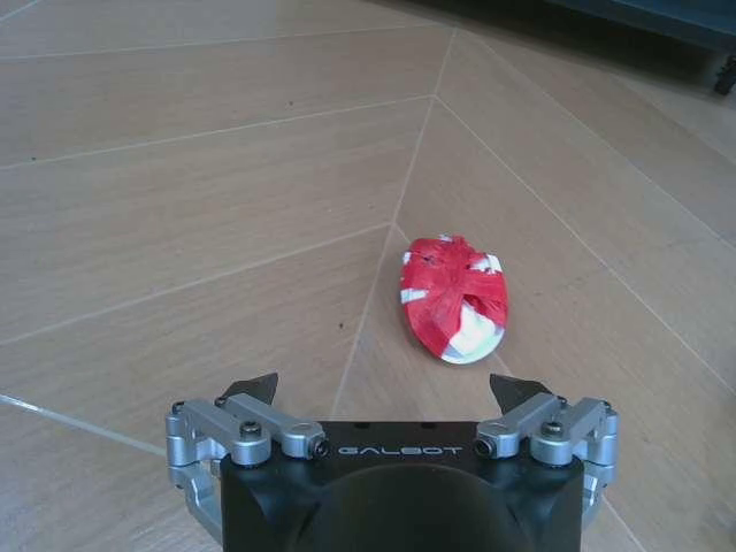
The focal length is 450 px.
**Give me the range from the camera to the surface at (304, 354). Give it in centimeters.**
26.4 centimeters

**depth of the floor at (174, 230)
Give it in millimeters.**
300 millimeters

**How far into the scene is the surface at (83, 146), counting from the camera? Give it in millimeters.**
331 millimeters

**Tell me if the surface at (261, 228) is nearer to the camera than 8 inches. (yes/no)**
no

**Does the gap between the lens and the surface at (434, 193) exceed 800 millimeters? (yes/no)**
no

